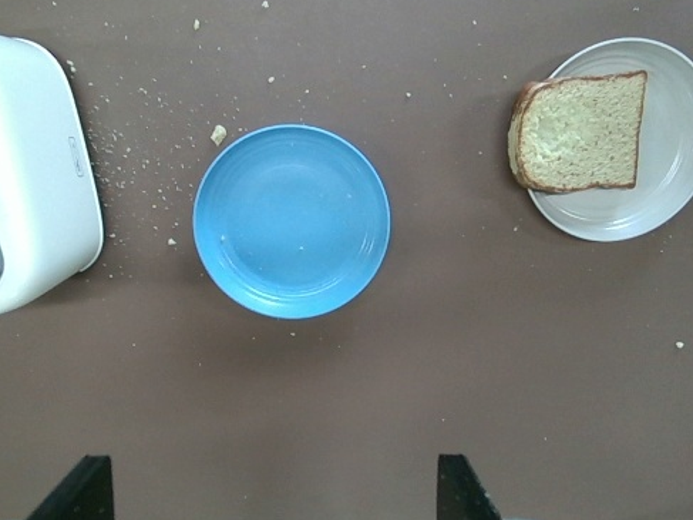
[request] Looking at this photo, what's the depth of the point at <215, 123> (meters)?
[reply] Around 0.55 meters.
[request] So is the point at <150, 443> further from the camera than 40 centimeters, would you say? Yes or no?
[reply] yes
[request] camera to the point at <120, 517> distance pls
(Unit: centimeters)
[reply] Its depth is about 65 centimeters.
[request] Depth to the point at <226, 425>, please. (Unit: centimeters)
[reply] Roughly 63 centimeters.
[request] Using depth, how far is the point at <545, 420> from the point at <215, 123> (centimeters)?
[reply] It comes to 50 centimeters.
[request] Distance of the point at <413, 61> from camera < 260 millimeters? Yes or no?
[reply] no
